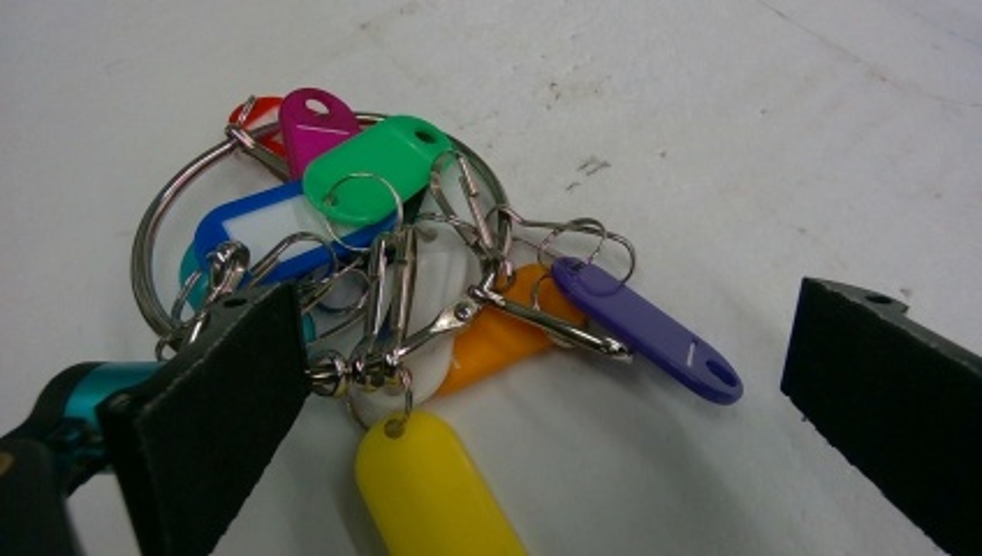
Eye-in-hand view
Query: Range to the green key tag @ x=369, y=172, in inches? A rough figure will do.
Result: Around 5 inches.
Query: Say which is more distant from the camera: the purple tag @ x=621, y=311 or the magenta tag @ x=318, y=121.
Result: The farther one is the magenta tag.
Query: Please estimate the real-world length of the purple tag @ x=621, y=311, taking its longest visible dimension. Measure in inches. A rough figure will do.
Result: Around 2 inches long.
